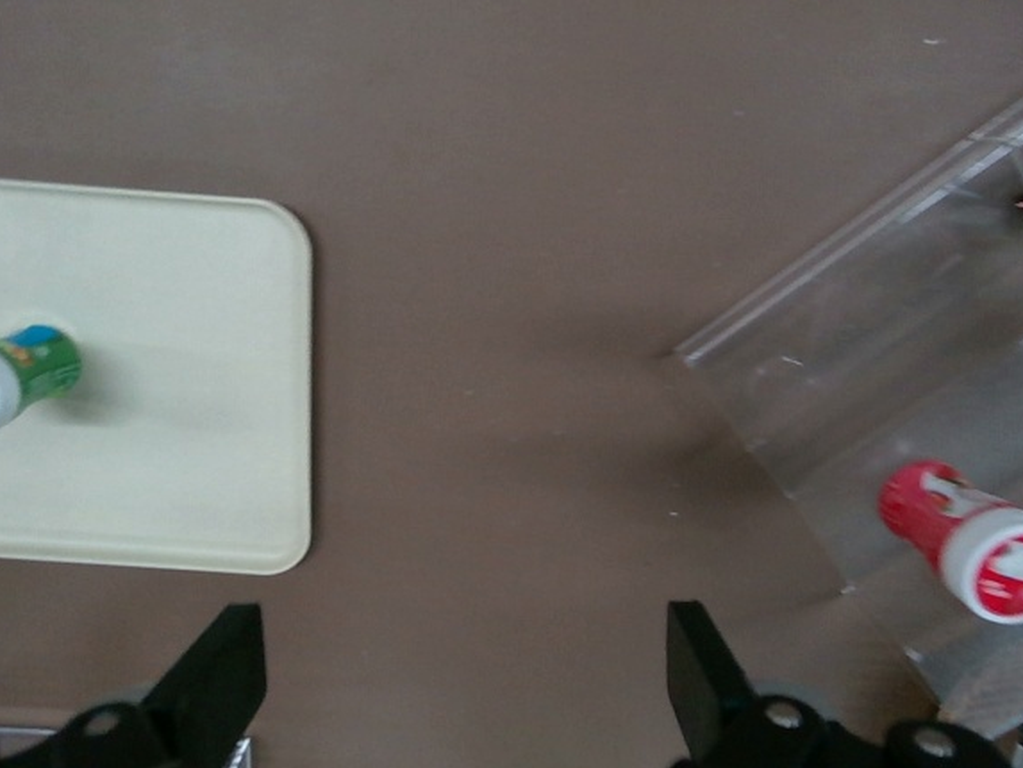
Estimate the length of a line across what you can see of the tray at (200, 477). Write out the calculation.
True size ≈ 27.1 cm
Edge pixels: (120, 566), (123, 191)
Size in pixels = √((123 - 120)² + (566 - 191)²) = 375 px
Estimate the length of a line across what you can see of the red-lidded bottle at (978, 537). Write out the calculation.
True size ≈ 5.1 cm
Edge pixels: (946, 587), (1003, 501)
Size in pixels = √((1003 - 946)² + (587 - 501)²) = 103 px
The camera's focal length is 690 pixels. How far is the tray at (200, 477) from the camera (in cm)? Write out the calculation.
Depth = focal length · true size / size in pixels = 690 · 27.1 / 375 = 49.9 cm
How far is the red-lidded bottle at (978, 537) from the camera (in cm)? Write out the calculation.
Depth = focal length · true size / size in pixels = 690 · 5.1 / 103 = 34.2 cm
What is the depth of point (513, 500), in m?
0.50
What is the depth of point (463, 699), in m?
0.55
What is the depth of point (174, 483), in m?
0.49
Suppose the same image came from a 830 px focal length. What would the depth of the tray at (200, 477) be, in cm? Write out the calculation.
Depth = focal length · true size / size in pixels = 830 · 27.1 / 375 = 60.0 cm
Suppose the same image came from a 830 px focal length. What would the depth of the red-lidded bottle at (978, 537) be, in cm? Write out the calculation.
Depth = focal length · true size / size in pixels = 830 · 5.1 / 103 = 41.1 cm
